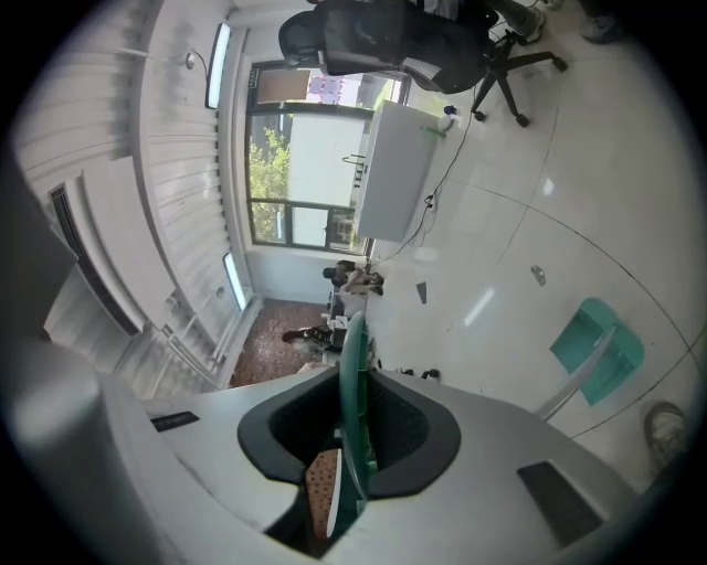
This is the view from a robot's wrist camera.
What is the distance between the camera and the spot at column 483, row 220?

Approximately 112.6 centimeters.

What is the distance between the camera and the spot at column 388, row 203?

Approximately 241.2 centimeters.

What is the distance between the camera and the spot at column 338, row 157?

Approximately 375.4 centimeters.

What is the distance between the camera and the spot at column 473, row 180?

Approximately 121.0 centimeters.

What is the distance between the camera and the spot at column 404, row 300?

Approximately 258.9 centimeters.

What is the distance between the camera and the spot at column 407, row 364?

Approximately 224.9 centimeters.

